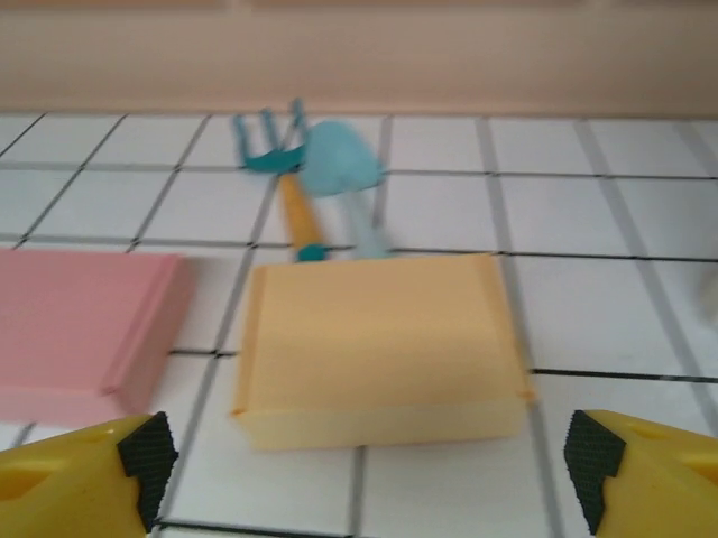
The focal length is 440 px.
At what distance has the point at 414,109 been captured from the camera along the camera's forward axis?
49.4 centimetres

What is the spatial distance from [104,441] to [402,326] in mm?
186

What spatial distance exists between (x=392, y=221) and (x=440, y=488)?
20.8 cm

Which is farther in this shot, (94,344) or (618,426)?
(94,344)

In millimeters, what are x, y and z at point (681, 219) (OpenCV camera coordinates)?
(262, -44, 356)

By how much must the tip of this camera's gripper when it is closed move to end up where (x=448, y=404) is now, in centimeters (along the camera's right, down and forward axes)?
(4.2, 3.0, 12.5)

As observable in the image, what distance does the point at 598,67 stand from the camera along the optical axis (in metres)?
0.451

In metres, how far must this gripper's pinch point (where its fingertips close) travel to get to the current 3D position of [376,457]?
0.165

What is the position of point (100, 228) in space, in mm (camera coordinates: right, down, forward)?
(-221, -39, 377)

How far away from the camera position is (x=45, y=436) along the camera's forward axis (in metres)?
0.259

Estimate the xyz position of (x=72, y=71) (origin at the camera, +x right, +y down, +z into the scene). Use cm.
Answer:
(-32.8, -23.2, 50.3)

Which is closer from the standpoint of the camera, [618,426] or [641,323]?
[618,426]

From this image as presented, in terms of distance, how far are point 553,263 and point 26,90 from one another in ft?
2.011

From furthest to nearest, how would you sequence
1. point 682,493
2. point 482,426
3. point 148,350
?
point 148,350
point 482,426
point 682,493

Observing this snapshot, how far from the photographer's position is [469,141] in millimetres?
439

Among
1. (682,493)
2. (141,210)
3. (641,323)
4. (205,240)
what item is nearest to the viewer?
(682,493)

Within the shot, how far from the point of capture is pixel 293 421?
0.226 meters

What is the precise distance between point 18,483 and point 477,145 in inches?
17.03

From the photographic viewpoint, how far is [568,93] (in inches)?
18.50

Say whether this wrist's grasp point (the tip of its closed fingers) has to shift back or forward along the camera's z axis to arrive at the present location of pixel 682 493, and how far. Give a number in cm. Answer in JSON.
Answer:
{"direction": "back", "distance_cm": 3.2}

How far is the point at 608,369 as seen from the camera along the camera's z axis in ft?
0.894

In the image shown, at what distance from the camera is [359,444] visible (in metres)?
0.245

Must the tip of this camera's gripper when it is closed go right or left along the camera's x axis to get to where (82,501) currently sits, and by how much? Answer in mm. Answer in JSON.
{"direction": "left", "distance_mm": 44}

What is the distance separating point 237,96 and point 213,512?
43.1cm

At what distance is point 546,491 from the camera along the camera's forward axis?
9.01 inches
